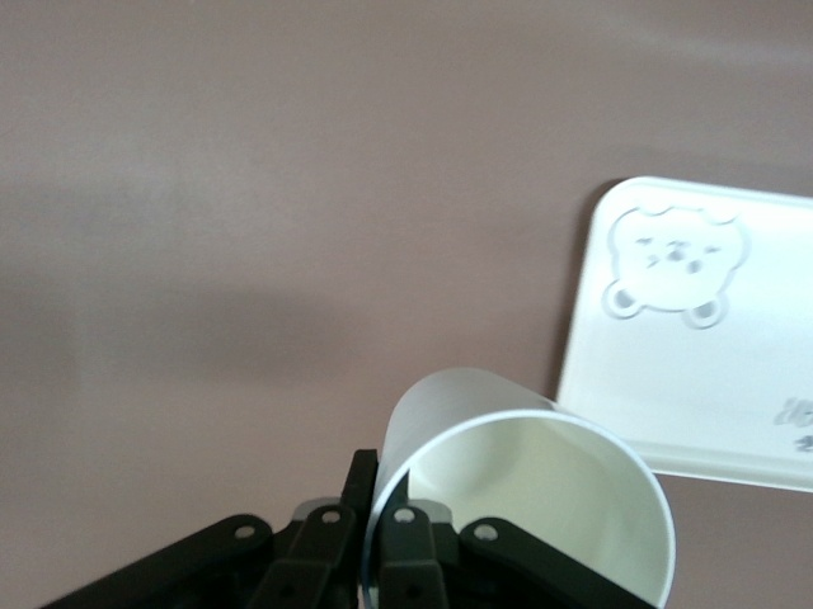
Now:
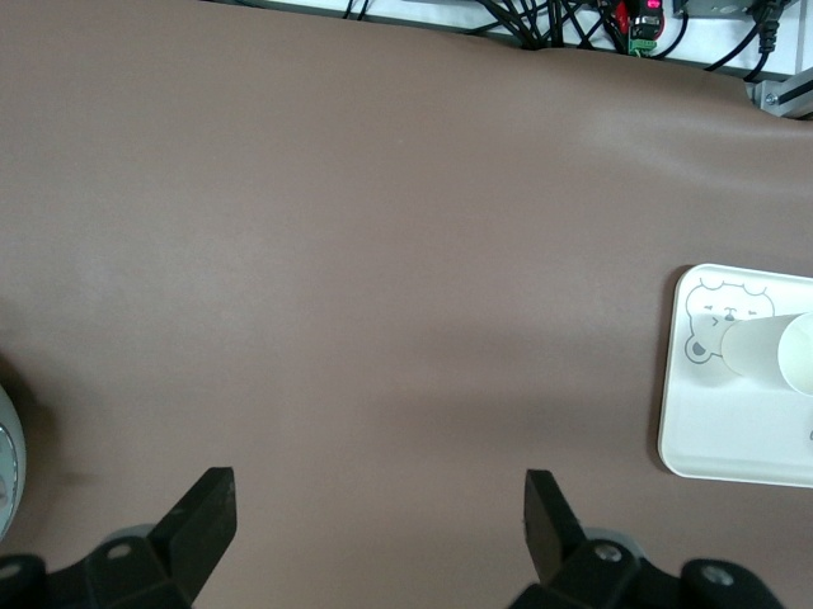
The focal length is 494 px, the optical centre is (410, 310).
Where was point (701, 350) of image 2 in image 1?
[628, 301]
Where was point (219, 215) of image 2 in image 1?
out of view
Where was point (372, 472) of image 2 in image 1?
[184, 435]
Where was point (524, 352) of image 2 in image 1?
[371, 296]
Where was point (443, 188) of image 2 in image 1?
[255, 66]
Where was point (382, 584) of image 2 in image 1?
hidden
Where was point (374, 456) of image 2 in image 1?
[184, 417]
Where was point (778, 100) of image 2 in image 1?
out of view
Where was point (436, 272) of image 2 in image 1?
[249, 187]
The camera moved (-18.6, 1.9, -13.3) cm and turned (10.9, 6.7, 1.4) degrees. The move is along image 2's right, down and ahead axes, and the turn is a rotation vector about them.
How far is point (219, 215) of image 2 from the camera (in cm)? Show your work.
Same point in image 1: out of view, so can't triangulate
Depth by eye ≈ 46.2 cm
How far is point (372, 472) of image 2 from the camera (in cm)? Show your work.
Same point in image 1: (184, 435)
Lens distortion: small
Corrected for the turn = (184, 435) rotated by (-10.9, -6.7, -1.4) degrees = (94, 561)
Disparity in x = 94 - 372 = -278 px
Pixels from centre = 94 - 410 = -316 px
Depth = (focal length × move right - pixels from centre × move ahead) / disparity = (494 × (-18.6) - (-316) × (-13.3)) / (-278) = (-9188.4 - 4202.8) / (-278) = -13391.2 / (-278) = 48.2 cm
